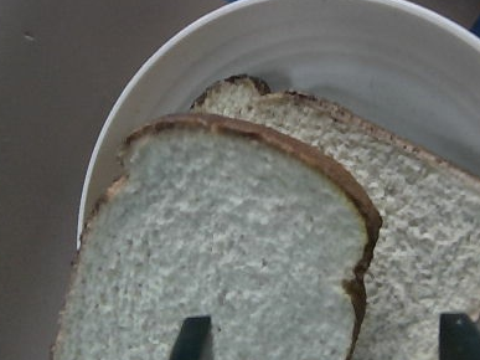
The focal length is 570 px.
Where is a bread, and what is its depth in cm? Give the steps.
Position in the image: (231, 222)
Opposite edges: (79, 251), (360, 321)
Apparent size = sqrt((360 - 79)^2 + (321 - 251)^2) = 290 px
True size ≈ 10.1 cm
Depth = focal length * true size / apparent size = 570 * 10.1 / 290 = 19.9 cm
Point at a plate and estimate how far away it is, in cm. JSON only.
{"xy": [376, 54], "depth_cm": 20.3}
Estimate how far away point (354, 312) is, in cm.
18.3
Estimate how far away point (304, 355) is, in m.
0.189
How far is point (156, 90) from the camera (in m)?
0.234
